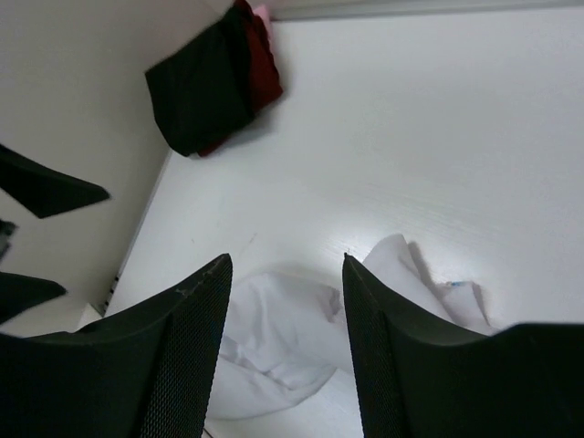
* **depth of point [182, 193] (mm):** 719
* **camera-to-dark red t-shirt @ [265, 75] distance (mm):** 603
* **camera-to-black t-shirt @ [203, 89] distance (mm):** 610
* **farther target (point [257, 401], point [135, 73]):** point [135, 73]
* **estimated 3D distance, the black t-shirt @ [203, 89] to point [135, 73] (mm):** 223
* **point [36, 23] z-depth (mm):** 589
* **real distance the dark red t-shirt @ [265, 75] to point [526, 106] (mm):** 390
